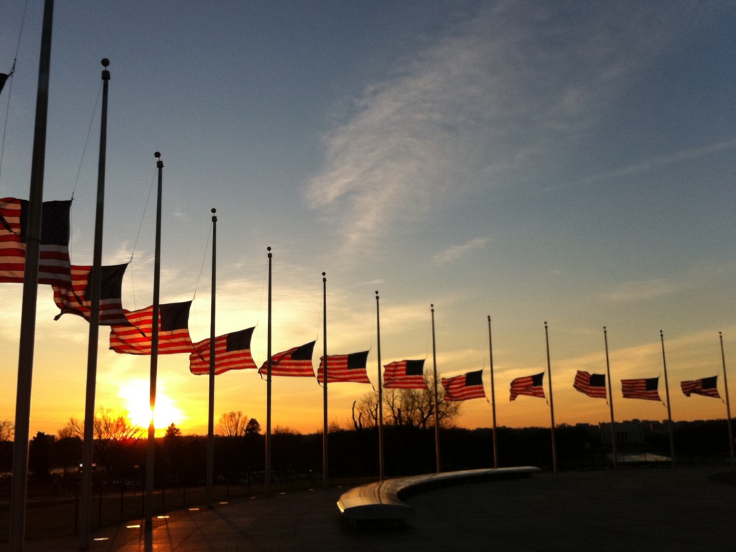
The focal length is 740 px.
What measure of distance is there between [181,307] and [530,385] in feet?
92.1

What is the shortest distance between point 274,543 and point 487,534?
18.2 feet

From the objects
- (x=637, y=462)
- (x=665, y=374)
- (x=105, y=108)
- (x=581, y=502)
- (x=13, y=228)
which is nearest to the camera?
(x=13, y=228)

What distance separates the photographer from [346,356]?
38146 mm

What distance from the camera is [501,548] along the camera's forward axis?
57.1 feet

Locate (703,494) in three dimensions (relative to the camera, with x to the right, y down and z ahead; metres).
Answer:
(13.72, 8.94, 30.98)

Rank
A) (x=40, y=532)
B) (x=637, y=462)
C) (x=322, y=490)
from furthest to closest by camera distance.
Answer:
(x=637, y=462), (x=322, y=490), (x=40, y=532)

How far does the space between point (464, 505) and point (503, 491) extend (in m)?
7.38

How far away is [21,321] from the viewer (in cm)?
1312

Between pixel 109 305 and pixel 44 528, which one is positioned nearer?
pixel 109 305

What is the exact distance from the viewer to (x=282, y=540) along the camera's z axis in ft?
62.3

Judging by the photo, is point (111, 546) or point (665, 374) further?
point (665, 374)

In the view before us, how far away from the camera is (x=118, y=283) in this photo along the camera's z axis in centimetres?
2155

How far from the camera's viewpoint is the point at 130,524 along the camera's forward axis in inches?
951

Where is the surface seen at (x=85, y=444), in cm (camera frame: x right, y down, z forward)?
(-705, 420, 1843)

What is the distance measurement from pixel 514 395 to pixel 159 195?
1187 inches

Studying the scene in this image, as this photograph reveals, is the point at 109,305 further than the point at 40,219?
Yes

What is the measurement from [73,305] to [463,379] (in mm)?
29359

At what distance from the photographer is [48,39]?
46.6 ft

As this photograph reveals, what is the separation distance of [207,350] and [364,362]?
9.95 m

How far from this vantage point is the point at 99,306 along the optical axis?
62.7 ft

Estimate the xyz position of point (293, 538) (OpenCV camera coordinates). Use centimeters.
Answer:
(-194, 682, 1933)

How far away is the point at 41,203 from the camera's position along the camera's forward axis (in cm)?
1356
